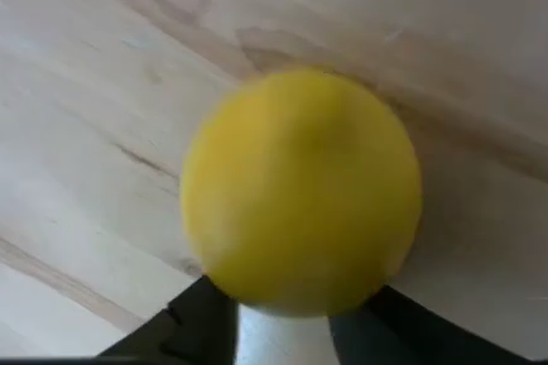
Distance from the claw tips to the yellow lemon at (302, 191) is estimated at 44 mm.
